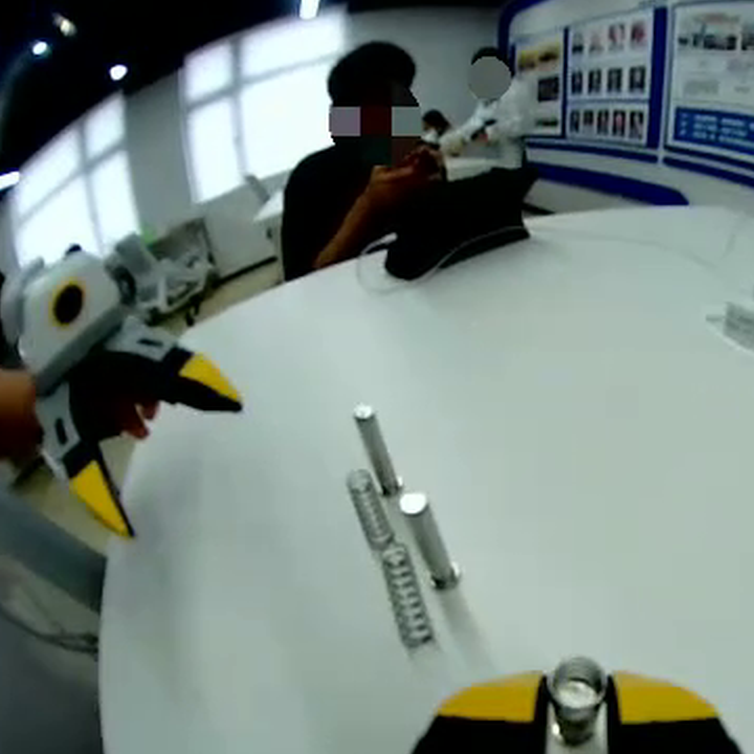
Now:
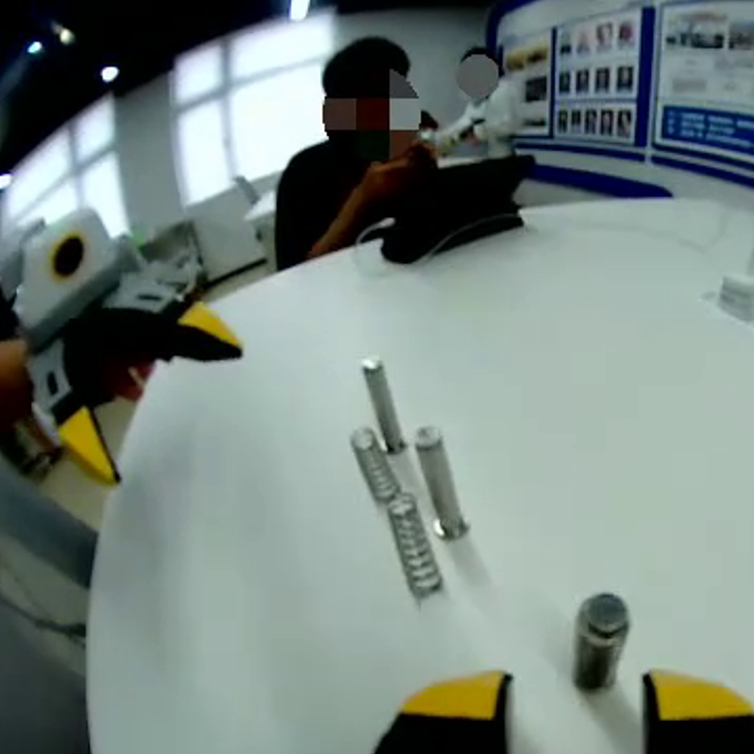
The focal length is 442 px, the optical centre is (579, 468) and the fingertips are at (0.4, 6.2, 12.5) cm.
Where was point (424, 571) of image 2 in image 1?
[416, 622]
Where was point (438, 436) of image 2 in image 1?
[425, 502]
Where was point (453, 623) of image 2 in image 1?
[444, 674]
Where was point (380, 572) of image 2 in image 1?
[374, 620]
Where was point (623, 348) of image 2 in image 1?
[624, 381]
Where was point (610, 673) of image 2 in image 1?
[588, 730]
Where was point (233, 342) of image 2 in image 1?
[232, 396]
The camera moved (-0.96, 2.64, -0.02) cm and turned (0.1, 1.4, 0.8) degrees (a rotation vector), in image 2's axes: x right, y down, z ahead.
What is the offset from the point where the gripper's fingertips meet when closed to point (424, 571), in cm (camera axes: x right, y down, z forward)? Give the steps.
In image 1: (416, 622)
Lens distortion: too large to triangulate
Estimated depth ≈ 18.3 cm
Right of the camera ≈ -6.8 cm
Down from the camera ≈ 4.6 cm
Offset = (right, down, depth) - fingertips = (-6.8, 4.6, 18.3) - (0.4, 6.2, 12.5) = (-7.2, -1.6, 5.8) cm
Between the fingers? no
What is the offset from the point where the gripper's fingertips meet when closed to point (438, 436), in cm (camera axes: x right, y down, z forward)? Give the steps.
In image 1: (425, 502)
Lens distortion: small
With the camera's turn undone = (425, 502) rotated by (-0.1, -1.4, -0.8) degrees = (413, 505)
Shift in y = 505 - 436 = 69 px
Pixels from centre = 505 - 468 = 37 px
Depth = (focal length * move down - pixels from centre * move ahead) / shift = (442 * 2.64 - 37 * (-0.02)) / 69 = (1166.88 - (-0.74)) / 69 = 1167.62 / 69 = 16.9 cm
Right of the camera ≈ -5.6 cm
Down from the camera ≈ -1.3 cm
Offset = (right, down, depth) - fingertips = (-5.6, -1.3, 16.9) - (0.4, 6.2, 12.5) = (-6.0, -7.5, 4.4) cm
Between the fingers? no
